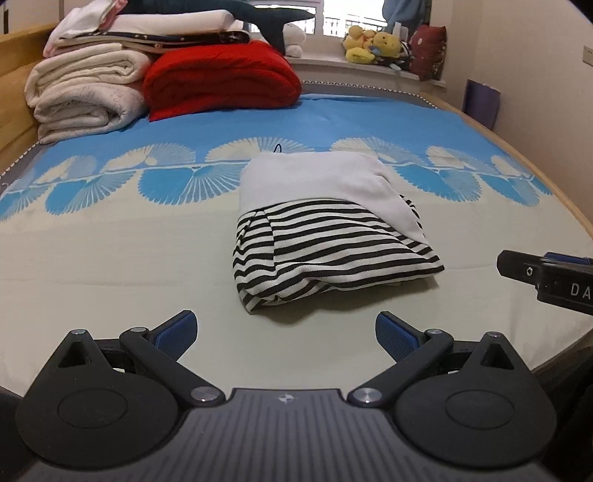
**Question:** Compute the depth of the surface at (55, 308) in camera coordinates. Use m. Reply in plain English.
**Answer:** The estimated depth of the surface at (55, 308) from the camera is 0.296 m.

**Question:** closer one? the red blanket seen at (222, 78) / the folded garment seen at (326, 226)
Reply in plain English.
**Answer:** Of the red blanket seen at (222, 78) and the folded garment seen at (326, 226), nearest the camera position is the folded garment.

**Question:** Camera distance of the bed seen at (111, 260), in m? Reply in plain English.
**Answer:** From the lens, the bed seen at (111, 260) is about 0.373 m away.

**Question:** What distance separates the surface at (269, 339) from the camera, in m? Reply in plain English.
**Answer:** The depth of the surface at (269, 339) is 0.296 m.

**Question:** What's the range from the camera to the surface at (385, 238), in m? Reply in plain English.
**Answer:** The range from the camera to the surface at (385, 238) is 0.333 m.

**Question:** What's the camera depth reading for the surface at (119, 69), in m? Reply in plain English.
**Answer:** The estimated depth of the surface at (119, 69) from the camera is 0.713 m.

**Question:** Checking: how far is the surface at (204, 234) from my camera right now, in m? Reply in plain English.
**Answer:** The range from the camera to the surface at (204, 234) is 0.420 m.

